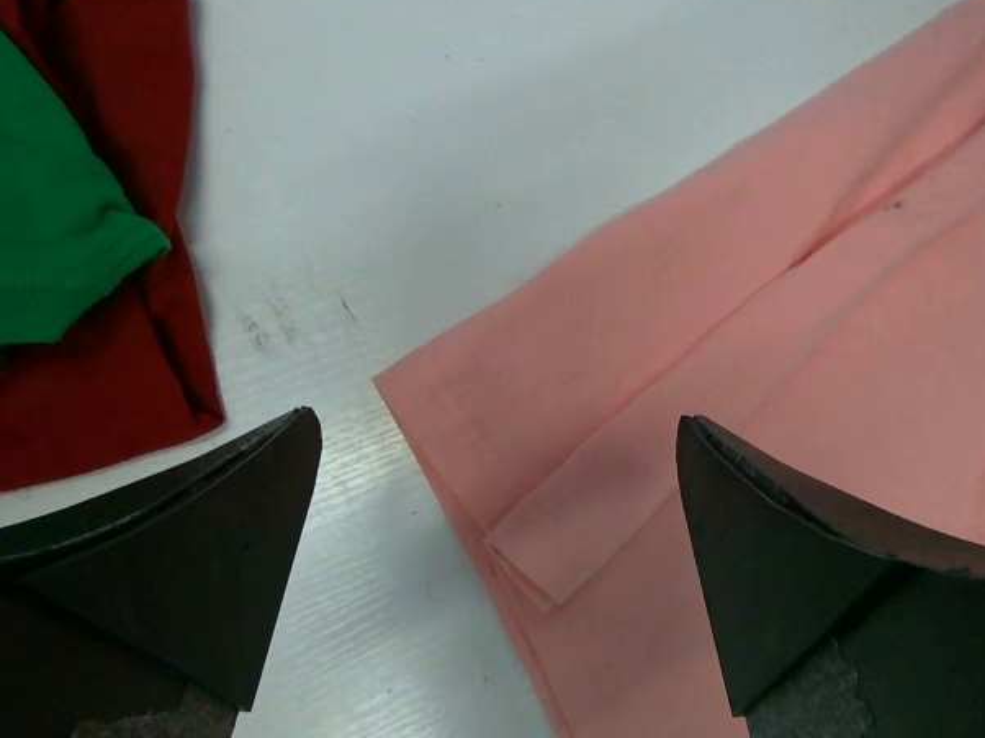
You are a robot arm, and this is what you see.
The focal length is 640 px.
(1) Suppose you drive the end effector forward by 0.3 meters. Would you still come up short of the pink cloth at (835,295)?
Solution: No
(2) Sideways move to line up with the pink cloth, please. Reply in plain English.
Solution: About 0.142 meters right, I think.
